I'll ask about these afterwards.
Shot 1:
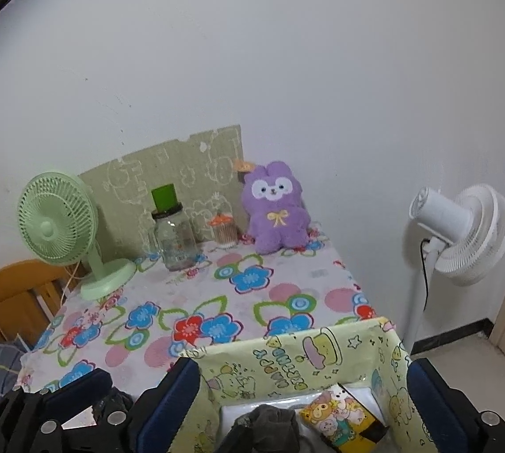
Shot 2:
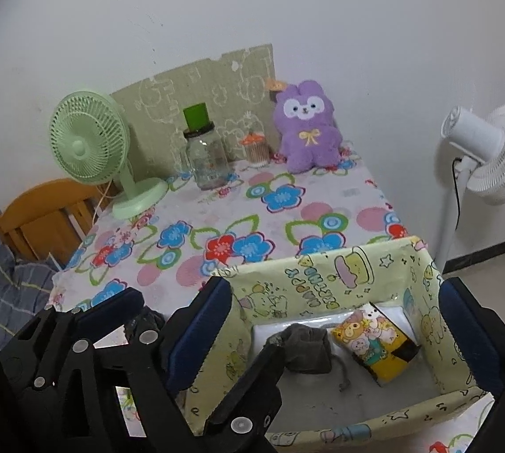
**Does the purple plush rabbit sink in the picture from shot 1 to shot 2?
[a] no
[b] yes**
a

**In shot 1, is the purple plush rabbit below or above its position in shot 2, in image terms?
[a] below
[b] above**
a

